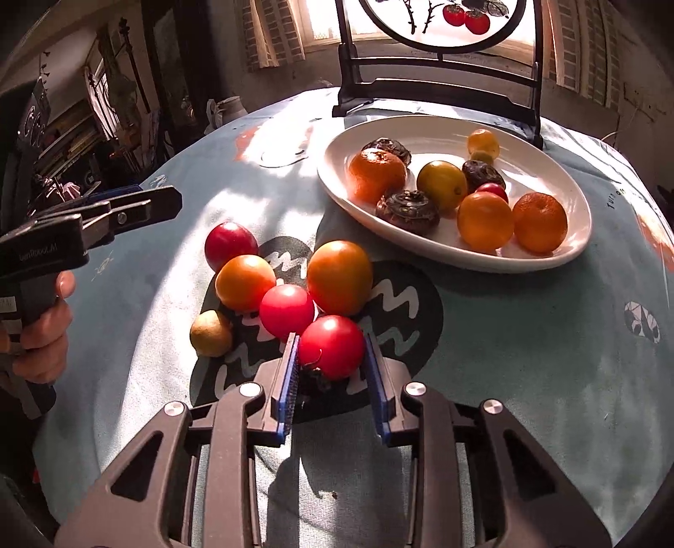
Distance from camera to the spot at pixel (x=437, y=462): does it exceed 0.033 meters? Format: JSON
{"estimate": true}
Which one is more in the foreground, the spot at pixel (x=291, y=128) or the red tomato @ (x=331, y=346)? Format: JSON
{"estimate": "red tomato @ (x=331, y=346)"}
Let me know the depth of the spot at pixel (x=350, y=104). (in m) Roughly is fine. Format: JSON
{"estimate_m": 0.42}
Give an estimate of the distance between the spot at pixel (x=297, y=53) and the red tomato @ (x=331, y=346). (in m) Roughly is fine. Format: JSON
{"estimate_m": 1.25}
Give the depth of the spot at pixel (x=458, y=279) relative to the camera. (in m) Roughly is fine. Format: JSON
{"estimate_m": 0.15}
